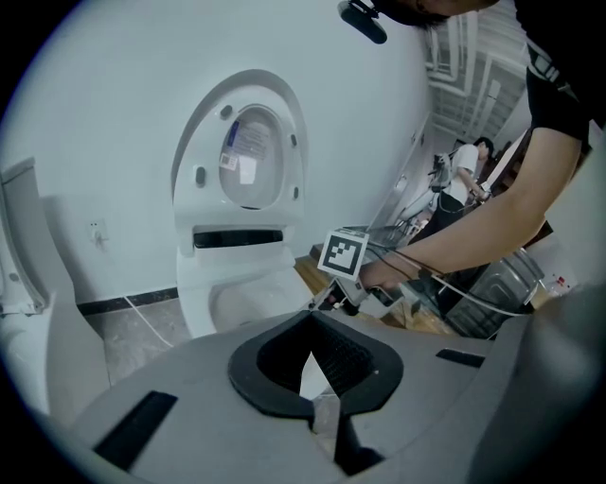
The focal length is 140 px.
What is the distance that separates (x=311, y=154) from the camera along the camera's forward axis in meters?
0.691

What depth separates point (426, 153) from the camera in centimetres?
217.6

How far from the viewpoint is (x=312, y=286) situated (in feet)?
3.274

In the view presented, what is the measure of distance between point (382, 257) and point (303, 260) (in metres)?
1.019

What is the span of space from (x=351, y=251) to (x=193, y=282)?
0.400 m

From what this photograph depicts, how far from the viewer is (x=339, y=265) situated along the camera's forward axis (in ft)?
0.698

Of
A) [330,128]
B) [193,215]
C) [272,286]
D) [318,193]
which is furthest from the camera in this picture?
[318,193]

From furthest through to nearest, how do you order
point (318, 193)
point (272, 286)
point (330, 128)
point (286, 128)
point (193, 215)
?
point (318, 193)
point (330, 128)
point (272, 286)
point (286, 128)
point (193, 215)

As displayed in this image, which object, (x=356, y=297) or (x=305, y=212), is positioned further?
(x=305, y=212)

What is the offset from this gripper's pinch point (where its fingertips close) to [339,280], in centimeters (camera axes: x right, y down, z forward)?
(4.4, 0.7, 10.3)

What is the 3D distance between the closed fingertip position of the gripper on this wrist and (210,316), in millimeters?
340

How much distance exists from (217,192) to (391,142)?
1.599 meters

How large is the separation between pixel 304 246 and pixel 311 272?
0.746 ft

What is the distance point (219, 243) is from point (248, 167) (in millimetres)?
254

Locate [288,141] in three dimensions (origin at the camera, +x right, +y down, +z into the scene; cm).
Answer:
(-5.8, -33.1, 41.7)

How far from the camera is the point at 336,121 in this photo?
64.1 centimetres

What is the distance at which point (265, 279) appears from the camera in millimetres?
559

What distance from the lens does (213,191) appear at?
29.9 centimetres

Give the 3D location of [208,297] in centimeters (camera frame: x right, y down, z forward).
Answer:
(-26.6, 15.5, 33.5)

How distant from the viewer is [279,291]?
0.560 metres

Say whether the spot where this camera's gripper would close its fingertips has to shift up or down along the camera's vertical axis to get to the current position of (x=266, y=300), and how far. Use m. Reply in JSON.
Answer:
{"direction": "down", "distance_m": 0.191}

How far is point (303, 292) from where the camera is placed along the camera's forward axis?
51.9 centimetres

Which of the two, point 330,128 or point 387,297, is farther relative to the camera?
point 330,128

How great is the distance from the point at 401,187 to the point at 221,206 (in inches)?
108.10

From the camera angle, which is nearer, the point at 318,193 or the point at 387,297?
the point at 387,297

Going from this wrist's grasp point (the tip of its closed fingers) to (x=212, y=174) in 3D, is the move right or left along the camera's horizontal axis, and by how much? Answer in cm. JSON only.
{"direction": "left", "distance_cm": 22.9}

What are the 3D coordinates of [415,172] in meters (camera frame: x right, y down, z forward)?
(2.098, -1.323, 2.208)
